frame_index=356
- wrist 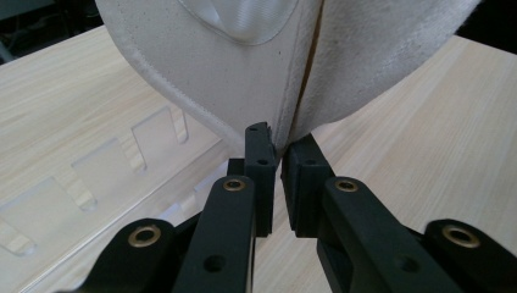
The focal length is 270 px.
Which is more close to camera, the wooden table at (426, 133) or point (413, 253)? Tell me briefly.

Should be point (413, 253).

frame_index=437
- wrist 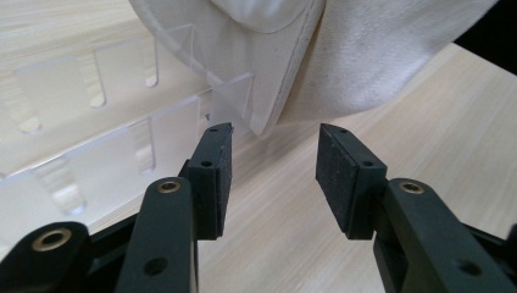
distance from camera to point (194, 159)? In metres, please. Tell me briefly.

It's about 0.084 m away.

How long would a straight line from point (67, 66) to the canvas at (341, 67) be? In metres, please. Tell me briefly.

About 0.148 m.

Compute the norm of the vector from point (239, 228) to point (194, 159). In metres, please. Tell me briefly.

Looks like 0.103 m.

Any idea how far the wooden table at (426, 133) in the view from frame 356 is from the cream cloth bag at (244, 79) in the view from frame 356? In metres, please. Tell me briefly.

About 0.208 m, straight-line.

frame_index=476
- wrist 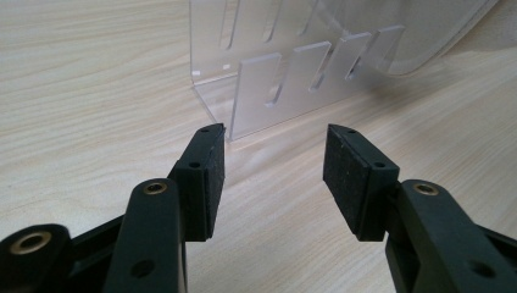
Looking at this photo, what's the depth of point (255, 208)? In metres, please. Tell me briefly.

Roughly 0.166 m.

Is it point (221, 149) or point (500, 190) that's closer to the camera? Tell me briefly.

Going with point (221, 149).

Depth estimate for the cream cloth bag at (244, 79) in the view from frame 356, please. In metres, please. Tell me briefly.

About 0.141 m from the camera.

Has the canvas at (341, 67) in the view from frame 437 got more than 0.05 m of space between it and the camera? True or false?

true

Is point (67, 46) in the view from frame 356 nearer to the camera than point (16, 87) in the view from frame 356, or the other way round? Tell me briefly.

Point (16, 87) in the view from frame 356 is closer to the camera.

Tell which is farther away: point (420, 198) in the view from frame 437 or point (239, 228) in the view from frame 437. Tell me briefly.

point (239, 228) in the view from frame 437

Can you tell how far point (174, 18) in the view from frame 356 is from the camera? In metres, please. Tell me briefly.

Point (174, 18) in the view from frame 356 sits about 0.153 m away.

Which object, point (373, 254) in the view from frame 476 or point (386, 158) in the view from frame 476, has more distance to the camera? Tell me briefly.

Point (373, 254) in the view from frame 476, it's more distant.

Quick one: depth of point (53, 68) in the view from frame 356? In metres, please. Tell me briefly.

Around 0.319 m.

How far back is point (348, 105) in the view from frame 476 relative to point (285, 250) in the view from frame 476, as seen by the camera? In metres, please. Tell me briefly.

Around 0.087 m, I think.

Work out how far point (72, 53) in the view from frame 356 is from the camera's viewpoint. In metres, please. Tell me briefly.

The depth is 0.340 m.

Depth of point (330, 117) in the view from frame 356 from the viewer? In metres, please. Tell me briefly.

That's 0.095 m.

